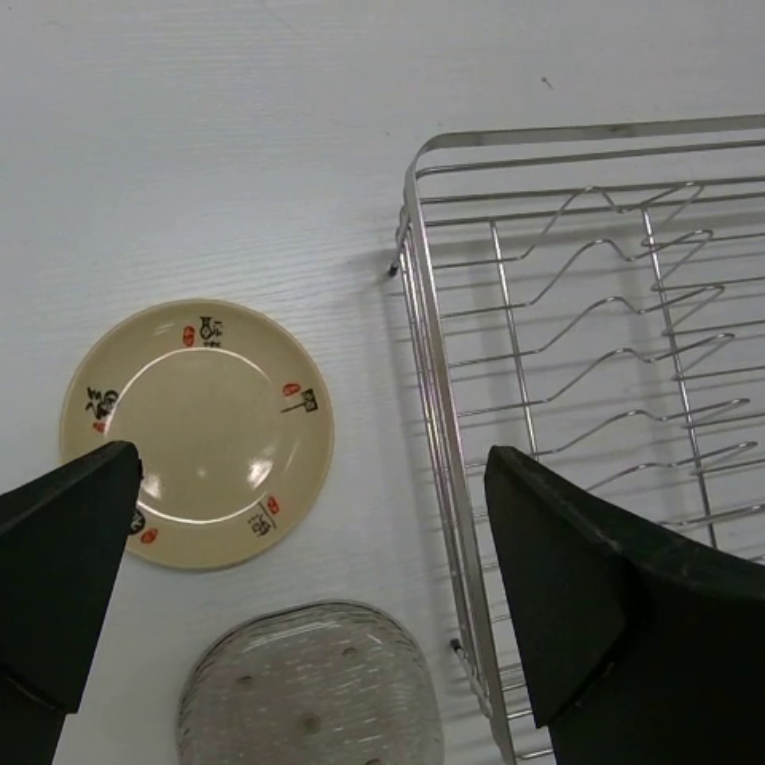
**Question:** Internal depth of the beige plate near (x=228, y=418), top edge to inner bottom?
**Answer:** 12 millimeters

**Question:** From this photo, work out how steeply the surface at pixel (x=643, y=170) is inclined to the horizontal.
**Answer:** 3°

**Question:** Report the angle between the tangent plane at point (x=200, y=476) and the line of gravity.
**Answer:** 88°

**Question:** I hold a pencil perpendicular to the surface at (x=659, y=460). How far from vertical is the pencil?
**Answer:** 0°

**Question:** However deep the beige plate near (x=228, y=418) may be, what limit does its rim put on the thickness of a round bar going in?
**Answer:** 138 millimeters

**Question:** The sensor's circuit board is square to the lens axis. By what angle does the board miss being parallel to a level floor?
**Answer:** 16°

